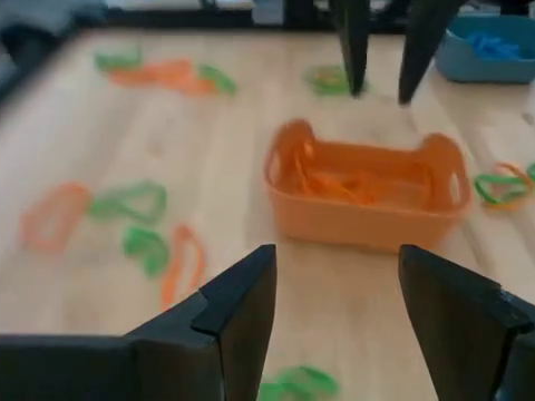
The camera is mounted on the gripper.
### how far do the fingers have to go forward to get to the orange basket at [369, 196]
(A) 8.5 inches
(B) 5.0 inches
A

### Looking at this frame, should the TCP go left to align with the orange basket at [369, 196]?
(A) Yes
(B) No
B

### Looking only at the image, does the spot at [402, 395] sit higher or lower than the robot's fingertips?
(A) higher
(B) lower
B

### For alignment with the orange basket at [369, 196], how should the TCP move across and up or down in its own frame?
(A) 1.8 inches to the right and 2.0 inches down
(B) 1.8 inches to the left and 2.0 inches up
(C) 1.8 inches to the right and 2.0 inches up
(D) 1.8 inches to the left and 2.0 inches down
A

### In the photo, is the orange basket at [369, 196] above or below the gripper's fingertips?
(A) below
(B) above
B

